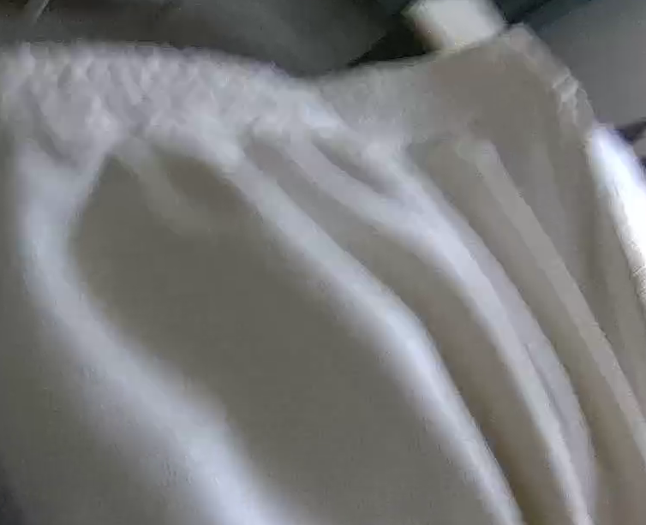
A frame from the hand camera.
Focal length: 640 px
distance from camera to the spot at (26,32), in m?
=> The camera is 1.063 metres from the spot at (26,32).
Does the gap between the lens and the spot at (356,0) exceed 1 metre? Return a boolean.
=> true
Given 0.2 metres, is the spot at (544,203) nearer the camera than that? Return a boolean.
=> false
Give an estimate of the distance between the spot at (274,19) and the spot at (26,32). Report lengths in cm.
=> ~70.8 centimetres
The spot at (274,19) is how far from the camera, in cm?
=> Its depth is about 160.2 centimetres.
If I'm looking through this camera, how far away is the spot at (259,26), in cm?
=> Approximately 154.2 centimetres.
